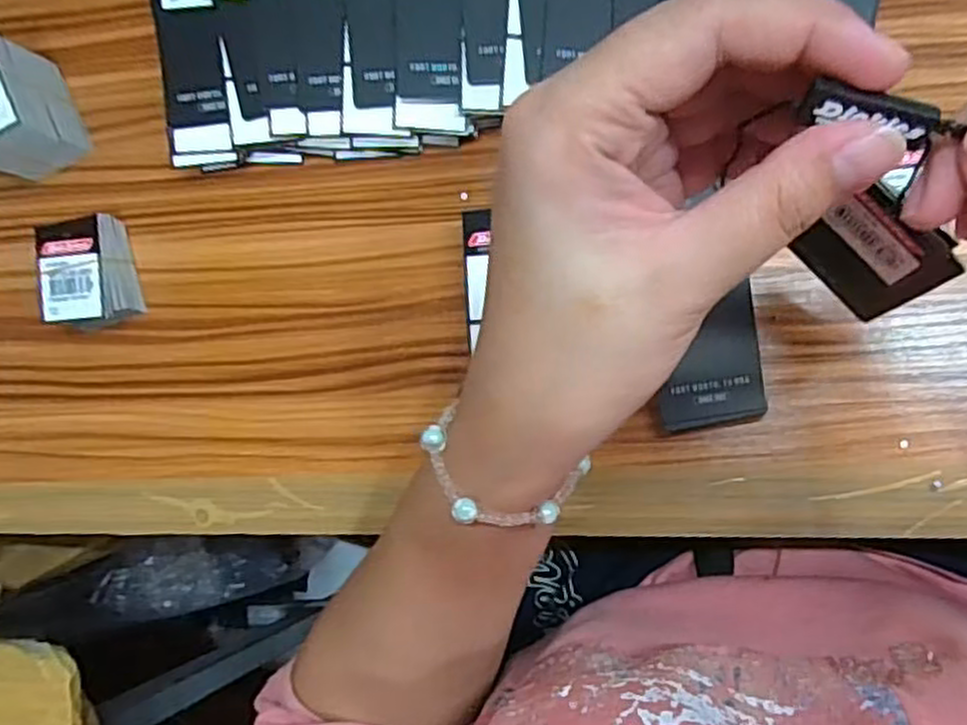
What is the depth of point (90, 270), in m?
0.394
